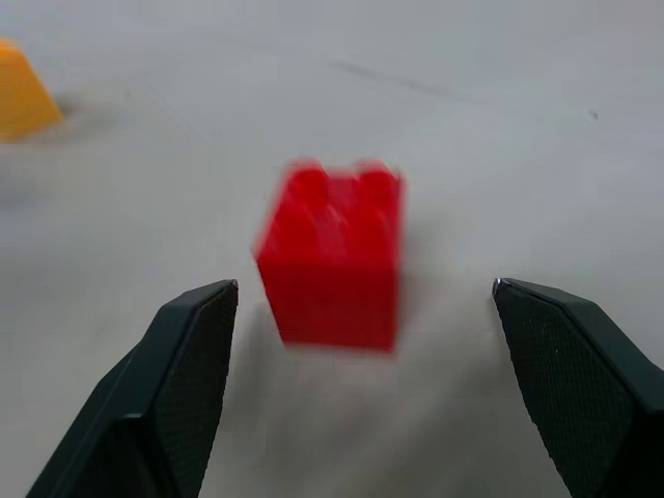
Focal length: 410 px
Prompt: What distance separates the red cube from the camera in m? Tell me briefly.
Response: Around 0.087 meters.

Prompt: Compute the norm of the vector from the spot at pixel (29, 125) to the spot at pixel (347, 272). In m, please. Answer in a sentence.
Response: I get 0.206 meters.

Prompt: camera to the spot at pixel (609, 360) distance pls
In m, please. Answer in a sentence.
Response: That's 0.063 meters.

